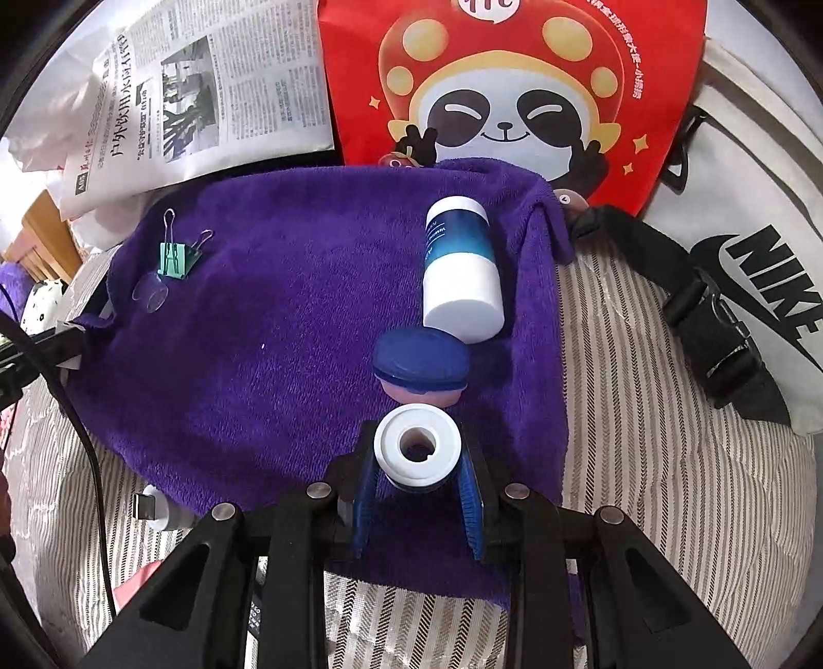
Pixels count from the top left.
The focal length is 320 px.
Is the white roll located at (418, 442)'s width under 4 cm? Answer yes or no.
Yes
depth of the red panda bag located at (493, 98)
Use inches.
5.4 in from the camera.
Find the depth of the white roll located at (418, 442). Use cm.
That's 11.1 cm.
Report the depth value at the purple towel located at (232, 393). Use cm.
Roughly 14.3 cm from the viewpoint.
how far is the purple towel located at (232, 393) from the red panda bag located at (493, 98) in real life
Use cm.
Straight line: 21.8 cm.
